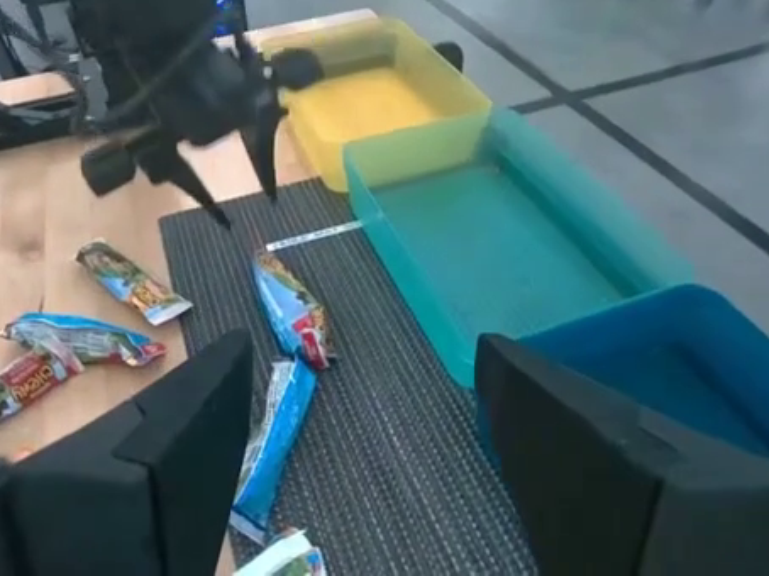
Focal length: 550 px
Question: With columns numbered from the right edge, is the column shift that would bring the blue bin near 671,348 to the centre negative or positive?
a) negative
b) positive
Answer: b

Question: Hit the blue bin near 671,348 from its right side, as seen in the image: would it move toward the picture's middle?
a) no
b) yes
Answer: b

